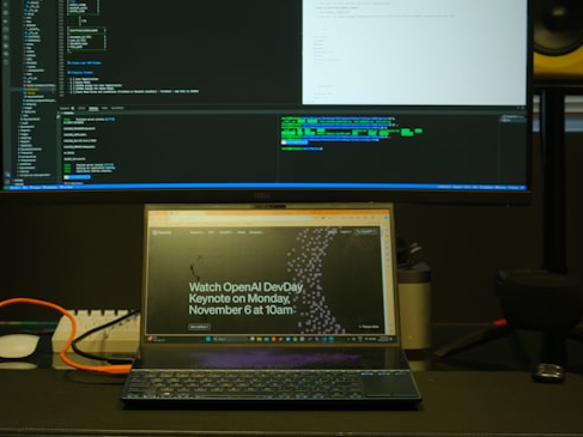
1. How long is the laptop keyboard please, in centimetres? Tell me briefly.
Maybe 32 cm.
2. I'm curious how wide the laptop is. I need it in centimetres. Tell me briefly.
32 cm or so.
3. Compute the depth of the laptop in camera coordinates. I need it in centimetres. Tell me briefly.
The depth is 140 cm.
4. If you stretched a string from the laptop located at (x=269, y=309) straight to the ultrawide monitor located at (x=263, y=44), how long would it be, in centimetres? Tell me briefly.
About 34 cm apart.
